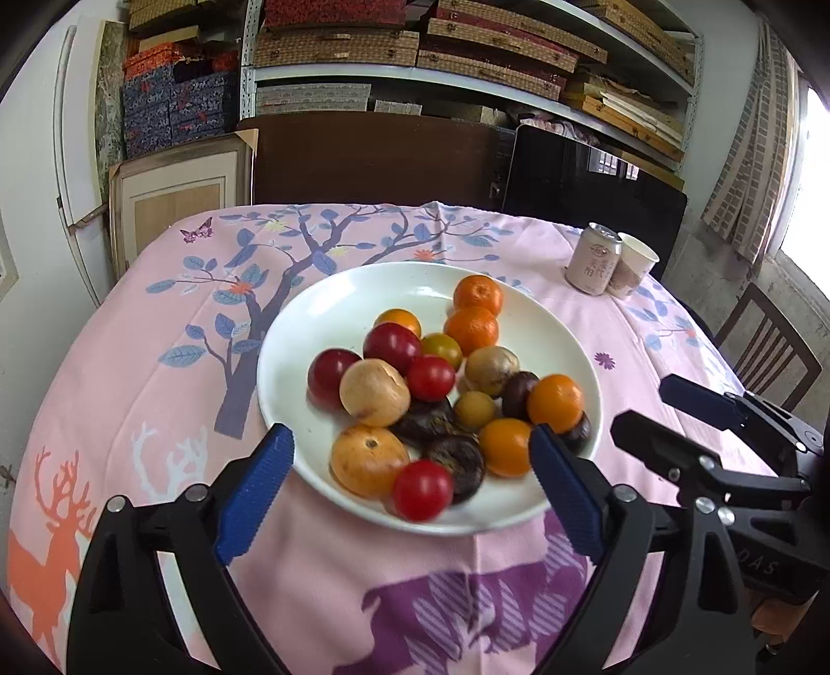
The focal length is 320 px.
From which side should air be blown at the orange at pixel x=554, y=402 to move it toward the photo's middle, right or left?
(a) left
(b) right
(b) right
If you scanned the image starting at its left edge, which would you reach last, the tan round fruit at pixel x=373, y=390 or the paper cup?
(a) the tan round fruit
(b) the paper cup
(b) the paper cup
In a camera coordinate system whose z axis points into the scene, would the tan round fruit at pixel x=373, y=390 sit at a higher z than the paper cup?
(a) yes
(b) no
(b) no
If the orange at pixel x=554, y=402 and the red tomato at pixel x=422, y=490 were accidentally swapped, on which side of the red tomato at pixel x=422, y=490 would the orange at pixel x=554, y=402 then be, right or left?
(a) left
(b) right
(a) left
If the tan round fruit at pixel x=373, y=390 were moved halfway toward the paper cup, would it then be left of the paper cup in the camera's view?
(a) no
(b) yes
(b) yes
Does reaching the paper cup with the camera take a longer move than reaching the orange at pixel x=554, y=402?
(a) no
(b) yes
(b) yes
